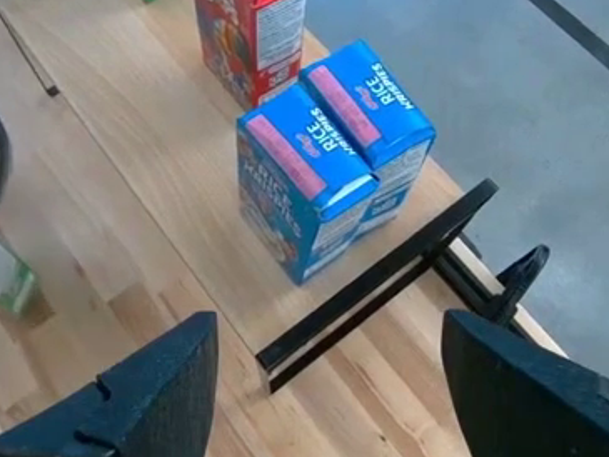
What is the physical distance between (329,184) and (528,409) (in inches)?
7.71

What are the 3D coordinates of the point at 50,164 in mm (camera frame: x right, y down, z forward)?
(-268, -68, 559)

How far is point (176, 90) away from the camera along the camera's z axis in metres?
0.427

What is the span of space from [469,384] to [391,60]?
172.6 cm

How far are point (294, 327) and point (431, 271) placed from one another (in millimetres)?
253

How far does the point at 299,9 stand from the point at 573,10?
1.836m

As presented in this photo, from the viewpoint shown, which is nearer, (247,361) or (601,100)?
(247,361)

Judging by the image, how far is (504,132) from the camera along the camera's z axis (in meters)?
1.632

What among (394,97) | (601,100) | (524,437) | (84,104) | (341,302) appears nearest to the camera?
(524,437)

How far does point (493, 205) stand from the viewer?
1.536 metres

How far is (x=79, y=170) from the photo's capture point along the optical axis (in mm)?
558

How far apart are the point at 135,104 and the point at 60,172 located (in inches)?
7.37

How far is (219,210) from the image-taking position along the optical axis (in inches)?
15.42

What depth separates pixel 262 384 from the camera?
490 mm

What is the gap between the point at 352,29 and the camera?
5.750 feet

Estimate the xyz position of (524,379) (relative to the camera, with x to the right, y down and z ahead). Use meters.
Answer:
(0.030, 0.021, 0.075)

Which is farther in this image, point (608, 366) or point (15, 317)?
point (608, 366)

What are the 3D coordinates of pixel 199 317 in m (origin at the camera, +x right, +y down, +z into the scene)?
(-0.020, 0.017, 0.101)

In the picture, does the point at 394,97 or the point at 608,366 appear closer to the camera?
the point at 394,97

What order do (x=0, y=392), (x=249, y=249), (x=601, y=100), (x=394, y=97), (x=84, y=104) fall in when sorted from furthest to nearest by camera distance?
(x=601, y=100) → (x=0, y=392) → (x=84, y=104) → (x=249, y=249) → (x=394, y=97)

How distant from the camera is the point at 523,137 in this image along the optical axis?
1.628 m

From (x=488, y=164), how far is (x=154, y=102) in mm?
1335

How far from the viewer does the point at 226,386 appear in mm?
488
